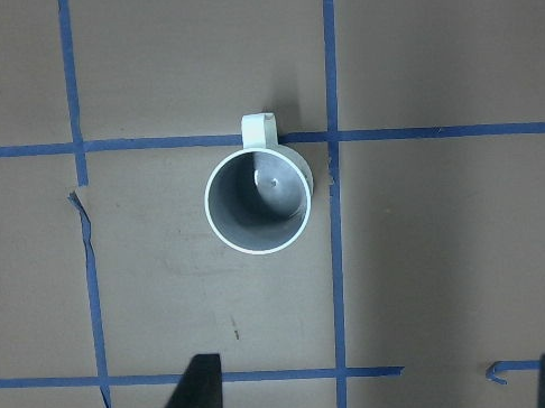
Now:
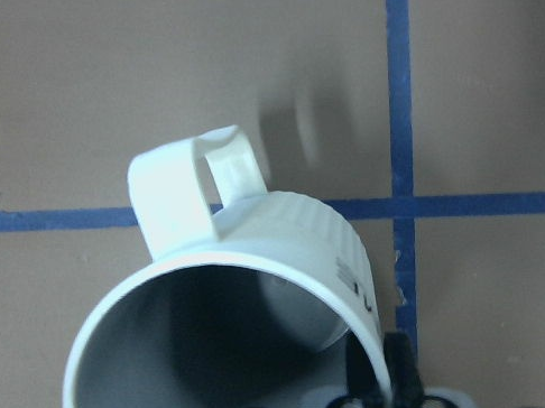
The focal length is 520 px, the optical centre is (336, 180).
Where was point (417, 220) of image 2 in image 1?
[339, 142]
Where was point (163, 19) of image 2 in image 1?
[212, 40]
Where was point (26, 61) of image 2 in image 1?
[138, 59]
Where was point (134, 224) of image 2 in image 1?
[196, 145]
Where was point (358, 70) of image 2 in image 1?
[310, 68]
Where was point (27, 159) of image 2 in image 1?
[137, 111]
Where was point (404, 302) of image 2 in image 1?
[333, 182]
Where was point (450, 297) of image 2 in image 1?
[355, 180]
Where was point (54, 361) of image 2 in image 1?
[148, 220]
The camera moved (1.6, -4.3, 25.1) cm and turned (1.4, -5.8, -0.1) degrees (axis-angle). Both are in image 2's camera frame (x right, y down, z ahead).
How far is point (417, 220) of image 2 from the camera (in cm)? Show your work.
Match in image 1: (339, 142)
Lens distortion: small
Without the rotation = (339, 142) rotated by (-1.4, 5.8, 0.1) degrees = (392, 155)
Disparity in y = 155 - 220 = -65 px
Pixels from centre = 155 - 180 = -25 px
Depth = (focal length × move down - pixels from centre × move ahead) / disparity = (520 × (-4.3) - (-25) × 25.1) / (-65) = (-2236 - (-627.5)) / (-65) = -1608.5 / (-65) = 24.7 cm
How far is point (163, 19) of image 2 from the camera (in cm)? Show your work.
Match in image 1: (212, 40)
Lens distortion: small
Without the rotation = (212, 40) rotated by (-1.4, 5.8, 0.1) degrees = (267, 56)
Disparity in x = 267 - 163 = 104 px
Pixels from centre = 267 - 336 = -69 px
Depth = (focal length × move right - pixels from centre × move ahead) / disparity = (520 × 1.6 - (-69) × 25.1) / 104 = (832 - (-1731.9)) / 104 = 2563.9 / 104 = 24.7 cm
